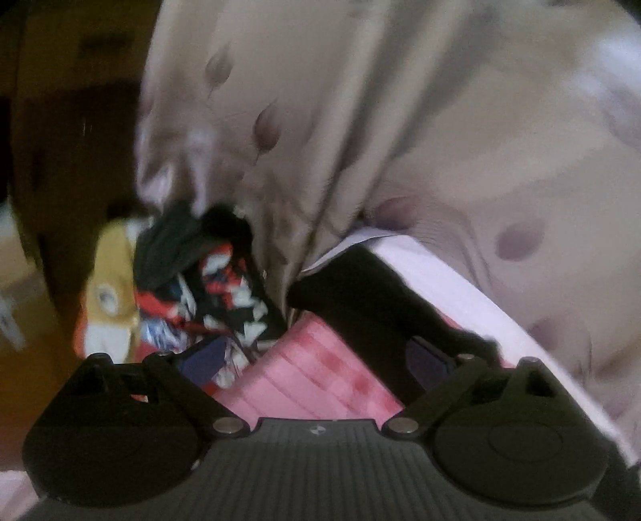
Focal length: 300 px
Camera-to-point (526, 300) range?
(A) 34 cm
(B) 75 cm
(A)
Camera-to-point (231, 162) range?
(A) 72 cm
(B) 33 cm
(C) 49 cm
(C)
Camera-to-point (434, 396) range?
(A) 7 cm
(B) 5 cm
(A)
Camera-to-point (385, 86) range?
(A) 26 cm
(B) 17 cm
(A)
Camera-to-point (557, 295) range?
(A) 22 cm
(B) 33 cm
(B)
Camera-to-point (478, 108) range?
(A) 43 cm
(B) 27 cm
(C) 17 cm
(B)
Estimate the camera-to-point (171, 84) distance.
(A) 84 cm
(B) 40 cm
(B)
